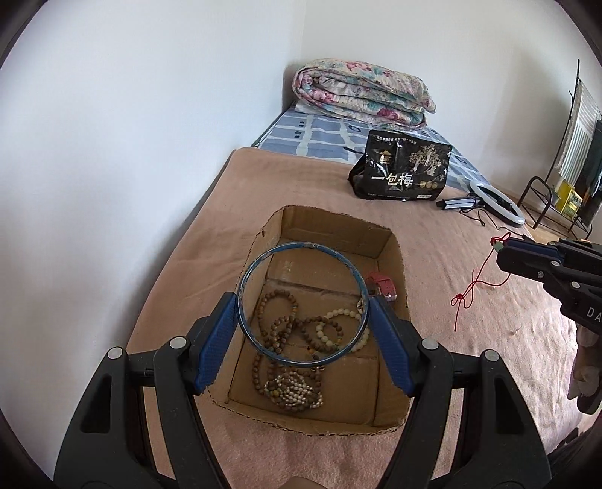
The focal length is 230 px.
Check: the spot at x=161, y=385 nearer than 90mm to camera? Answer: yes
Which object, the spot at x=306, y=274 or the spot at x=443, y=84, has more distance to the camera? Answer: The spot at x=443, y=84, it's more distant.
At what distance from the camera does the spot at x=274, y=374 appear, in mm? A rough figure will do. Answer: About 206mm.
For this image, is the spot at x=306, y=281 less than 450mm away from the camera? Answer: yes
